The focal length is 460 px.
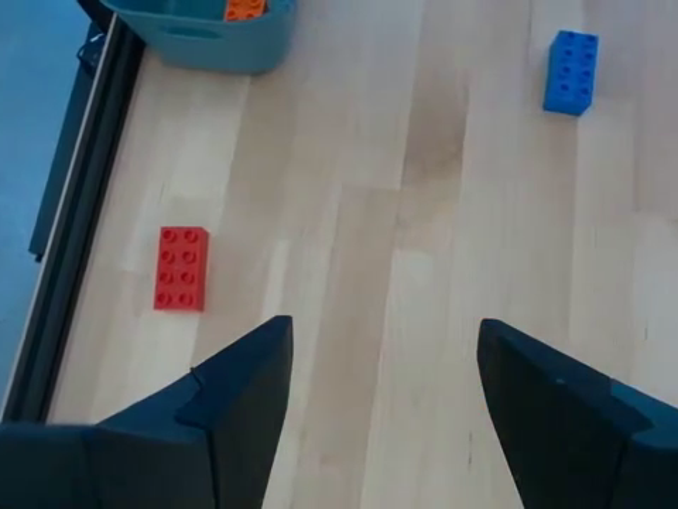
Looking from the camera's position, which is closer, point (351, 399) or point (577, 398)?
point (577, 398)

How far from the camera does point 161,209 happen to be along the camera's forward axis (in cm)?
38.1

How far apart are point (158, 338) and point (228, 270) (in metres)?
0.074

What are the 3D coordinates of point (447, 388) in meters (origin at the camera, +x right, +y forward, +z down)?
(0.081, 0.339, 0.100)

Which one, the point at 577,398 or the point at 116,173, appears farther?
the point at 116,173

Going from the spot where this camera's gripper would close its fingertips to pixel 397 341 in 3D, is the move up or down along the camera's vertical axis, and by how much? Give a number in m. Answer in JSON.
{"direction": "down", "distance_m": 0.046}

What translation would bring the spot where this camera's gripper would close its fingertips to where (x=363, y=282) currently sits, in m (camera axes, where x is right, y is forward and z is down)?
(0.008, 0.251, 0.002)

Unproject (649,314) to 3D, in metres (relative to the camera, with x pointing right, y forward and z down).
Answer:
(0.238, 0.344, 0.046)

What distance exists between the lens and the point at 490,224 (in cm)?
36.6

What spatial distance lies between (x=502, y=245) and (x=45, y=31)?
1.603m

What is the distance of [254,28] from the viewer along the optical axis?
1.118 feet

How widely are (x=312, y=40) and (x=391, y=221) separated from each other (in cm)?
18.4

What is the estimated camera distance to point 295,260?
0.366m

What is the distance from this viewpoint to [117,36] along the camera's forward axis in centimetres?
40.9

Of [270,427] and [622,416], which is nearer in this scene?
[622,416]

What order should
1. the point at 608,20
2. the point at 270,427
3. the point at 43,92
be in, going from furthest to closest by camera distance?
the point at 43,92 > the point at 608,20 > the point at 270,427

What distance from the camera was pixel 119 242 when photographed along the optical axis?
376 millimetres

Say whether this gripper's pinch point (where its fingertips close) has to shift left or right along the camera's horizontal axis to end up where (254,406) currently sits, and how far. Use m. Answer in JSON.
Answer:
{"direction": "left", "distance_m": 0.026}

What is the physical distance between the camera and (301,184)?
0.381 m

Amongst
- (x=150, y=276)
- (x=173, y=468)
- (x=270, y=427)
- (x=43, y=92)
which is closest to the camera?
(x=173, y=468)

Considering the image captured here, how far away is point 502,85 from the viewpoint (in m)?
0.394

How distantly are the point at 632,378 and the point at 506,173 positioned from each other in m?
0.183

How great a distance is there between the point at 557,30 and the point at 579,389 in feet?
1.414

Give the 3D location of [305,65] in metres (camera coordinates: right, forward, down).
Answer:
(-0.029, 0.407, -0.167)

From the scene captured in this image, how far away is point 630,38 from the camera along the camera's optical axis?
0.398m

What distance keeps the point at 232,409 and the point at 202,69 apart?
405 millimetres

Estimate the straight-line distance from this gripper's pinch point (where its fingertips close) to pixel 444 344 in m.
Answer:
0.252
